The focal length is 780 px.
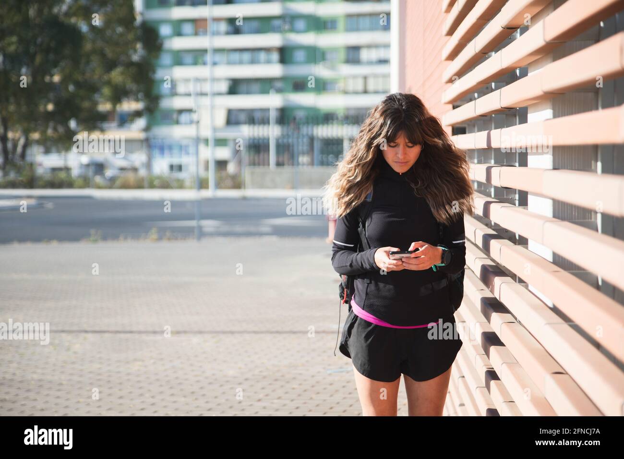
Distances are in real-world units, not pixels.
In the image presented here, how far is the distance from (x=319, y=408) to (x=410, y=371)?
2654mm

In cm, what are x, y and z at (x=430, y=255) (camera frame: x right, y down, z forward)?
(43, 10, 284)

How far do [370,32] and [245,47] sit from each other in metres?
11.3

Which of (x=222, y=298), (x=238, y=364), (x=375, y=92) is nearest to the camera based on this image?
(x=238, y=364)

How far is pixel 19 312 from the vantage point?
9406 millimetres

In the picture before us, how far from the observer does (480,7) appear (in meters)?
3.20

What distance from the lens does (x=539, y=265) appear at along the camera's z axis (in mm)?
2361

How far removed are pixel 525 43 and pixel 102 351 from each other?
5906 millimetres

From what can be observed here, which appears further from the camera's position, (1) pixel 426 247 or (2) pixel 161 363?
(2) pixel 161 363

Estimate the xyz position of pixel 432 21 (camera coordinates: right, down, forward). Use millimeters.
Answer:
(872, -1499, 5637)

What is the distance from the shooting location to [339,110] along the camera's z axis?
64375mm

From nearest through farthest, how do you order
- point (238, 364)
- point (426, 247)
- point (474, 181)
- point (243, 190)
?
point (426, 247)
point (474, 181)
point (238, 364)
point (243, 190)

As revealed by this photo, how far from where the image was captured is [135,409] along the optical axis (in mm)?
5488

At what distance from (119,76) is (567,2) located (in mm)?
45936

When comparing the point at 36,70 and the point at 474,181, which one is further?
the point at 36,70

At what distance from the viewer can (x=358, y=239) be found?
3154mm

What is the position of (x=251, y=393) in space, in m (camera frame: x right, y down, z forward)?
(-0.46, 1.25, 5.97)

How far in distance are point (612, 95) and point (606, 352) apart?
70cm

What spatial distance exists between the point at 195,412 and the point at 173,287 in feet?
20.4

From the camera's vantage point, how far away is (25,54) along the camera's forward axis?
41375 mm

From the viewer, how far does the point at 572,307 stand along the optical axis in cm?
184

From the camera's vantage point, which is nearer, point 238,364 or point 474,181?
point 474,181

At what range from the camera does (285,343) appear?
305 inches
